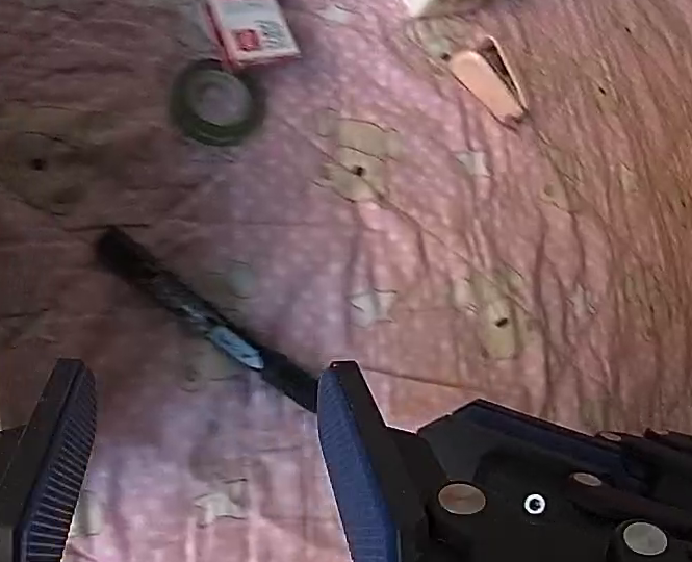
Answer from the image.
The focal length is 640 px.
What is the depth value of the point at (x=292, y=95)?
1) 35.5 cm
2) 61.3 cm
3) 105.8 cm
1) 35.5 cm
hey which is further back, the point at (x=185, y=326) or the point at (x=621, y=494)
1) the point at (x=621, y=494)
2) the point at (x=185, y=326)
2) the point at (x=185, y=326)
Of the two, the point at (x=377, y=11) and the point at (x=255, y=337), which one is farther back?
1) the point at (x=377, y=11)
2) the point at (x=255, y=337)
1) the point at (x=377, y=11)
